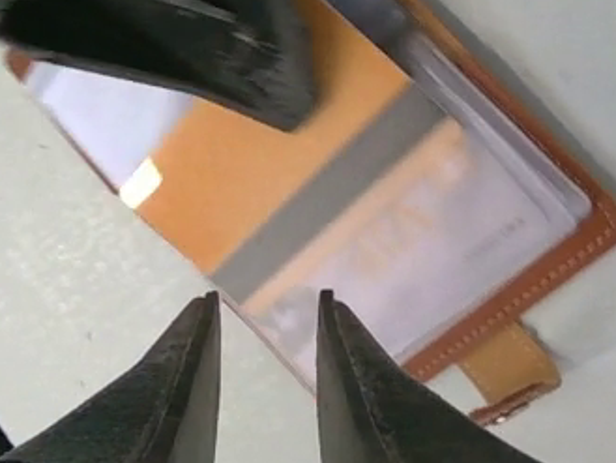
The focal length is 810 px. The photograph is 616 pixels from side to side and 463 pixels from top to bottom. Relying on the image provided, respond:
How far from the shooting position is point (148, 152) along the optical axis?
0.228m

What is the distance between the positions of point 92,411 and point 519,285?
0.462 ft

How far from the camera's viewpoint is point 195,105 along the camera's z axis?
0.216 m

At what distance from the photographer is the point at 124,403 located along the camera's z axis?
0.307ft

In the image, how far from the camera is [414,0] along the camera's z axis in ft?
0.646

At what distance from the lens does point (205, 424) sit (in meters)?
0.109

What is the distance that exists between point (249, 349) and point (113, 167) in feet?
0.228

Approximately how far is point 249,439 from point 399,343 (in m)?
0.067

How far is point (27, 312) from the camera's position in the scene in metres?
0.283

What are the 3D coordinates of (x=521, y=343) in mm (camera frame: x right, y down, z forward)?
(56, 30, 215)

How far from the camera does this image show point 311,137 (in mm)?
208

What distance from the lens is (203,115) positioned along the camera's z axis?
21.6cm

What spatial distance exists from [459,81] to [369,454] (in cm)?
13.4

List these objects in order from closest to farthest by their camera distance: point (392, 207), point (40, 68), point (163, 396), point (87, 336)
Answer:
point (163, 396) → point (392, 207) → point (40, 68) → point (87, 336)

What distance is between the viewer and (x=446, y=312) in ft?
0.723

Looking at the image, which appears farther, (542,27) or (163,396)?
(542,27)

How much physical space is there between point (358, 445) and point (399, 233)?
0.436ft

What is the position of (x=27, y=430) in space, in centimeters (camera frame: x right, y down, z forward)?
(-10.8, 7.6, 30.5)

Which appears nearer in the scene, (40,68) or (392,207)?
(392,207)

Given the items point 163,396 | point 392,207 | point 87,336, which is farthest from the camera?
point 87,336

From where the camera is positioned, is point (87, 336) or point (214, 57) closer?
point (214, 57)

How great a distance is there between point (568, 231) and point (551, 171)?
16mm

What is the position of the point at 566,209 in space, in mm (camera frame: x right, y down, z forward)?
(62, -5, 196)
